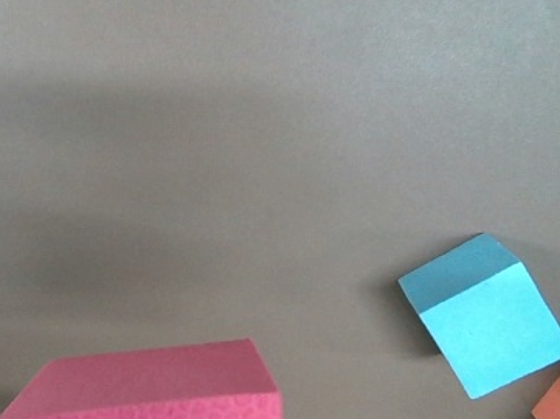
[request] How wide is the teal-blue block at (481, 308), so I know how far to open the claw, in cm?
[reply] 5.7 cm
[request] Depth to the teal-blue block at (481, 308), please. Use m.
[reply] 0.314 m
